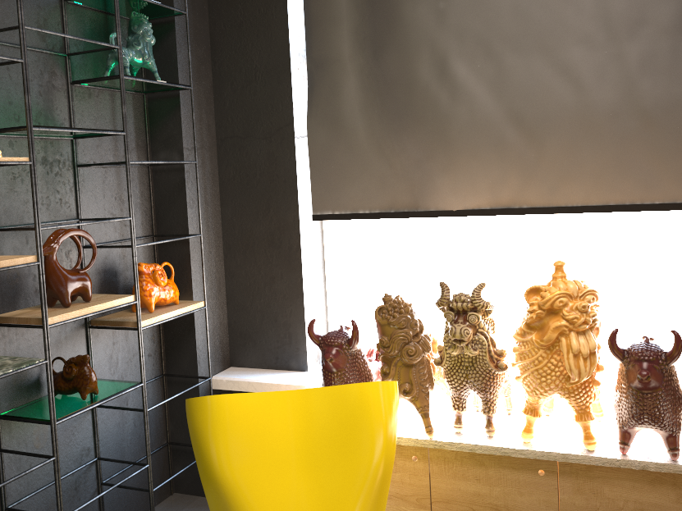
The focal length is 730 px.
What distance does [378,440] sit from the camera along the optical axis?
215 cm

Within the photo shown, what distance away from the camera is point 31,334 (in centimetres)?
273

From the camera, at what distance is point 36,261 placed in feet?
7.88

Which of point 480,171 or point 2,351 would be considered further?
point 480,171

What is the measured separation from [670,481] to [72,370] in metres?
2.11

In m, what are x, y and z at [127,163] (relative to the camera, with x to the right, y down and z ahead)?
(-0.84, -0.36, 2.83)

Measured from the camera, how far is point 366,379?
280cm

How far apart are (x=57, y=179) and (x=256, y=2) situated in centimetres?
131

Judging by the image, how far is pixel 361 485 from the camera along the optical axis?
2126mm

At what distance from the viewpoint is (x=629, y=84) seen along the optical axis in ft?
9.46

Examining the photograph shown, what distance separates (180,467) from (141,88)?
1826mm

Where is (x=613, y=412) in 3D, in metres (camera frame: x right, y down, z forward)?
(1.06, 0.61, 2.89)

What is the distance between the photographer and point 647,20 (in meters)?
2.84

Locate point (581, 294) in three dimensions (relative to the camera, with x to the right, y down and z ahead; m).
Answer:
(0.79, 0.13, 2.42)

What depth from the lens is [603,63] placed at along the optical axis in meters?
2.91

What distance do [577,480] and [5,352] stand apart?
207cm

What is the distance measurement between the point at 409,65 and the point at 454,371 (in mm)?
1362

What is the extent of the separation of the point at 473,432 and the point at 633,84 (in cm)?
149

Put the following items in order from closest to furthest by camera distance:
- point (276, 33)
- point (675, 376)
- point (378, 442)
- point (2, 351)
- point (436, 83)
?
point (378, 442) → point (675, 376) → point (2, 351) → point (436, 83) → point (276, 33)

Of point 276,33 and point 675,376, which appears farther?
point 276,33

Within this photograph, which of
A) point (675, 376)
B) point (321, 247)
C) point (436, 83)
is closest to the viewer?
point (675, 376)

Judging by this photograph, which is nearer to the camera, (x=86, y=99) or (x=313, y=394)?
(x=313, y=394)

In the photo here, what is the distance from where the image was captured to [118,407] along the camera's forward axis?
3.00 metres
